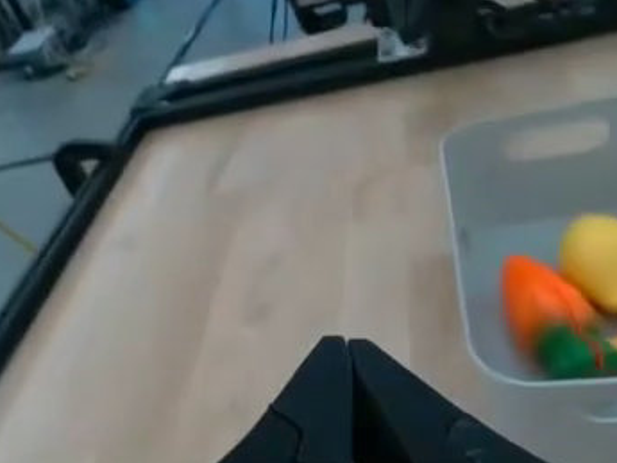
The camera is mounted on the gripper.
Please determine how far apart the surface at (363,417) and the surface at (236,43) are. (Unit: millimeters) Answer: 3360 millimeters or so.
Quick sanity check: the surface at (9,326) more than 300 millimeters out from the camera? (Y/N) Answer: Y
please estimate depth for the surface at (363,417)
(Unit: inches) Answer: About 3.3 inches.
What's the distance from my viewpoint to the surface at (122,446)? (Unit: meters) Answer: About 0.335 meters from the camera.
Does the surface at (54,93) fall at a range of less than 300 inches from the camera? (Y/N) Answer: Y
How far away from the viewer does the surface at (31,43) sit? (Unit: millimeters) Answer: I'd say 3903 millimeters.
